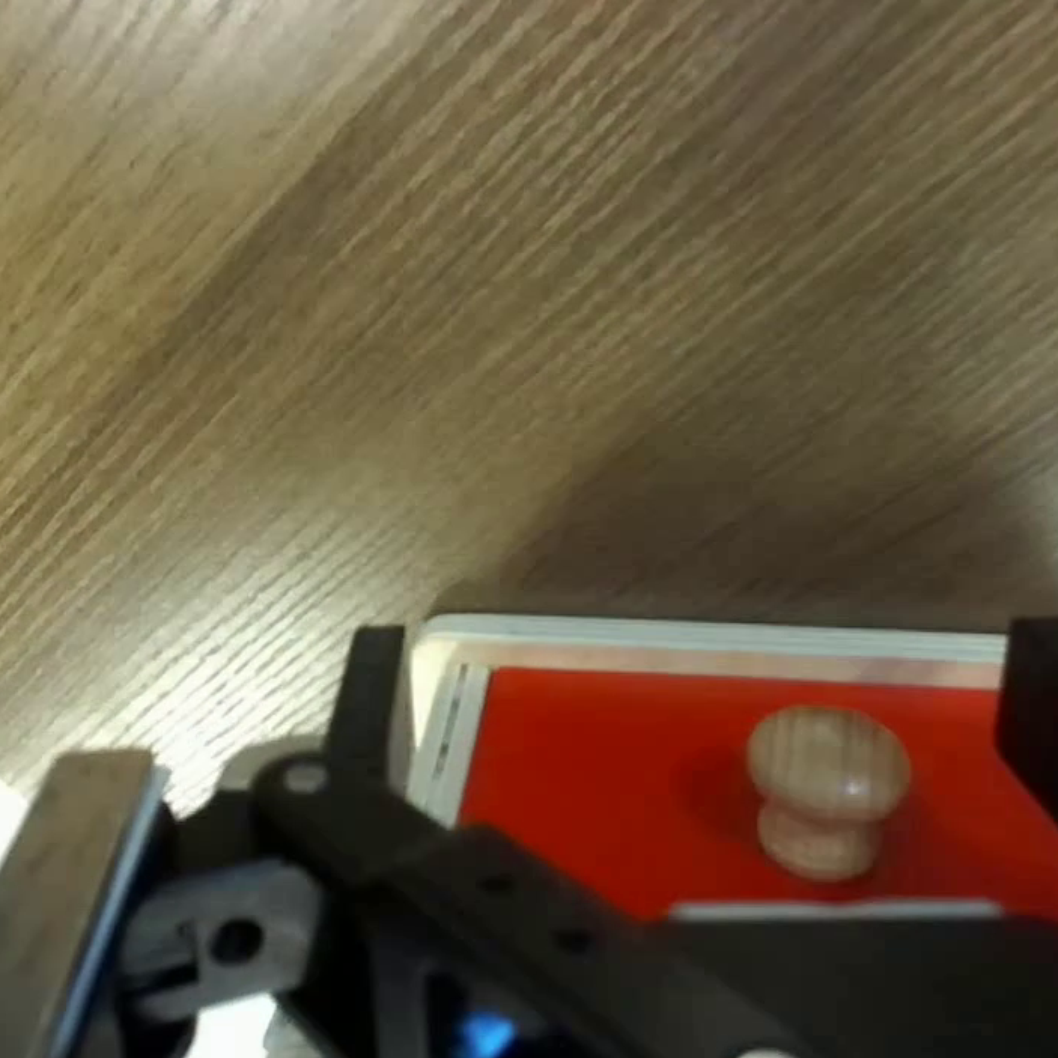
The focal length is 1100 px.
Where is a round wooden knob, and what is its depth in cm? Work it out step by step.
Position in the image: (828, 757)
Endpoints: (829, 708), (829, 879)
Size in pixels = 879 - 708 = 171 px
Real size ≈ 2.4 cm
Distance = focal length × real size / size in pixels = 1100 × 2.4 / 171 = 15.4 cm
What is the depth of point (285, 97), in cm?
18.0
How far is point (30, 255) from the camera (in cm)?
19.9
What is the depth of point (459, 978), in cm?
8.7
